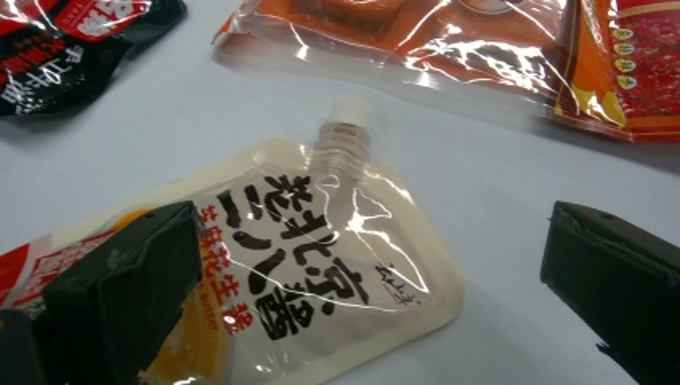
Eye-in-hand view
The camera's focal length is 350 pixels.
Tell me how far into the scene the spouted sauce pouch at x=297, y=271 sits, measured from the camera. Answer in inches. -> 4.5in
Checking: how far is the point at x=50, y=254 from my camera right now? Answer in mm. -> 130mm
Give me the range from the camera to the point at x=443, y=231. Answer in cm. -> 13.4cm
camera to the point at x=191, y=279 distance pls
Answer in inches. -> 3.3in
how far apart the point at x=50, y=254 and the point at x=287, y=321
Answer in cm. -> 9.6cm
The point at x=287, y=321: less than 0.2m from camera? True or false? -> true
